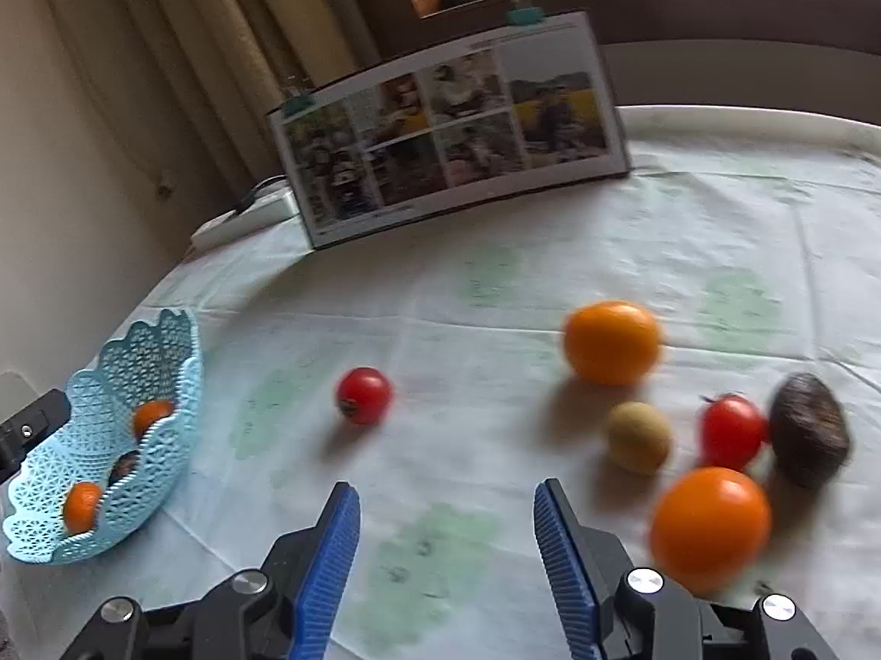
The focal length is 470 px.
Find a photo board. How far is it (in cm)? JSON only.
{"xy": [452, 124], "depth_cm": 33.8}
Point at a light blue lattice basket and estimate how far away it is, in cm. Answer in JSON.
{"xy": [164, 359], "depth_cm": 31.7}
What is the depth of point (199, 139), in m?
0.81
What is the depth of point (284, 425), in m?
0.25
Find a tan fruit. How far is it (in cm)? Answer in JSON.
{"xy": [639, 437], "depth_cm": 15.5}
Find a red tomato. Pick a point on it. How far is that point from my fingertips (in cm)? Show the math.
Where the fingertips would meet: at (451, 500), depth ≈ 12.9 cm
Red tomato: at (365, 395), depth ≈ 21.9 cm
Ahead = object depth - fingertip depth = 21.9 - 12.9 = 9.0 cm
Right of the fingertips ≈ -4.0 cm
Down from the fingertips ≈ -2.5 cm
Straight-line distance = √(ahead² + right² + down²) = √(9.0² + (-4.0)² + (-2.5)²) = 10.2 cm
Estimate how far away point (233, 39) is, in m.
0.59
